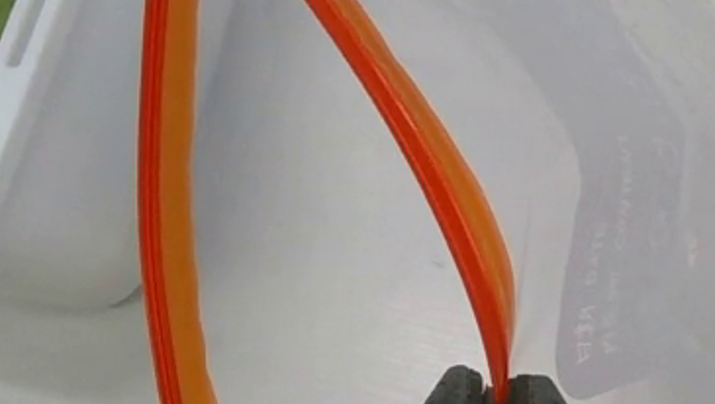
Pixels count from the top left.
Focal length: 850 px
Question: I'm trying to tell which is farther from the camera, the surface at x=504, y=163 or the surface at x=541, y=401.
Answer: surface at x=504, y=163

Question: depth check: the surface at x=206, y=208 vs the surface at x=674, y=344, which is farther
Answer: surface at x=206, y=208

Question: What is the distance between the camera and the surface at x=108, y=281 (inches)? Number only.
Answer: 17.2

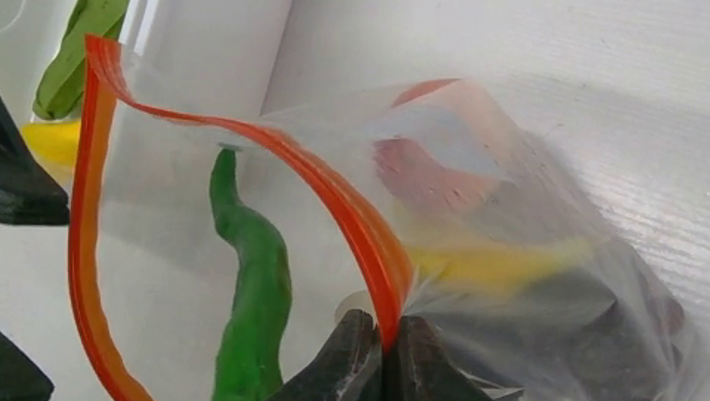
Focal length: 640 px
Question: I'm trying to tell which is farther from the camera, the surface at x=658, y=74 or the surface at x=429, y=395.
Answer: surface at x=658, y=74

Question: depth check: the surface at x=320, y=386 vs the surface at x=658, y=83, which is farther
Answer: surface at x=658, y=83

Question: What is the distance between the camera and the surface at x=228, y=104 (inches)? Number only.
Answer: 16.7

